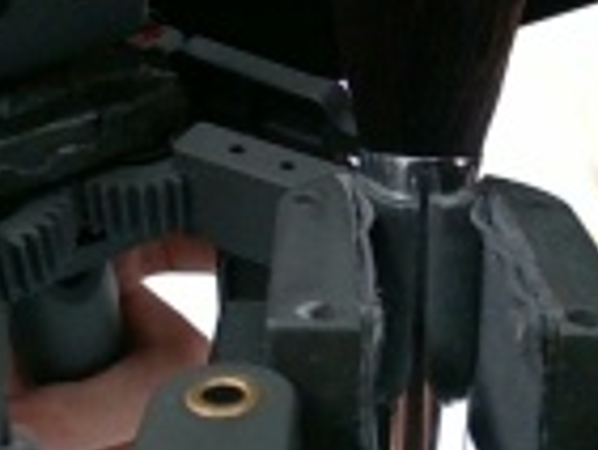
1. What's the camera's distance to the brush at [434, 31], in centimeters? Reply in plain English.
Approximately 8.0 centimeters.
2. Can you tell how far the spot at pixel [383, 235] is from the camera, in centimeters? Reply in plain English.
8.6 centimeters or so.
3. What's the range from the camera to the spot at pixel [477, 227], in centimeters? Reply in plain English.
It's 8.6 centimeters away.
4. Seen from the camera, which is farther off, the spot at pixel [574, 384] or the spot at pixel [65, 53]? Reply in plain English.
The spot at pixel [65, 53] sits farther back.
